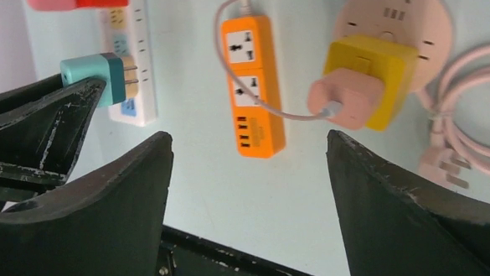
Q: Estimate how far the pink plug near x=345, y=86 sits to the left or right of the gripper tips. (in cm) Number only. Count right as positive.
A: 6.3
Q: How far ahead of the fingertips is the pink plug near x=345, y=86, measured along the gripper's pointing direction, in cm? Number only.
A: 7.6
